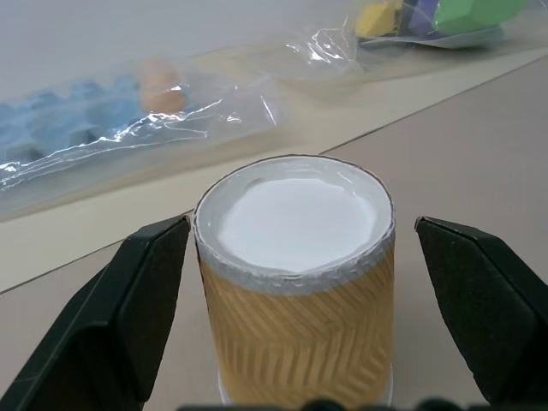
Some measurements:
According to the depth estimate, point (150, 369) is 6.9 cm from the camera.
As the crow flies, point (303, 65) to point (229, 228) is 29.8 cm.
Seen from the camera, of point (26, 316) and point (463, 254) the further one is point (26, 316).
